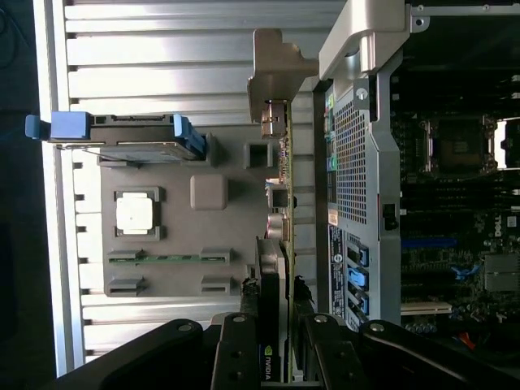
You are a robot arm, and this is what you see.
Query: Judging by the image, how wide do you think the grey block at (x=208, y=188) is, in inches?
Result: approx. 1.2 inches
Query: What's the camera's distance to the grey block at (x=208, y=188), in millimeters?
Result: approx. 258 millimeters
